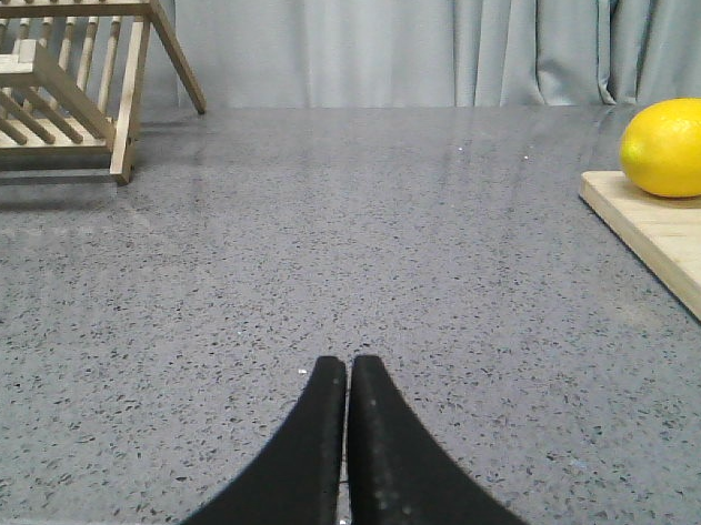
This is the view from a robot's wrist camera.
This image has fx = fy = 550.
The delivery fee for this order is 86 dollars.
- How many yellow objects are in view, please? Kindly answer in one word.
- One
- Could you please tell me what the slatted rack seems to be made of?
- The slatted rack seems to be made of wood.
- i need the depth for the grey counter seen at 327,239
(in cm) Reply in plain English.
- Its depth is about 36.9 cm.
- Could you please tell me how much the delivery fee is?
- The delivery fee is 86 dollars.
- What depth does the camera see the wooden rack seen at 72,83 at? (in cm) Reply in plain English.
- About 39.5 cm from the camera.
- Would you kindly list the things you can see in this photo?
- I can see a speckled grey counter, a slatted wooden rack, a rounded yellow object on a pale wooden board, a light curtain and a dark gripper.
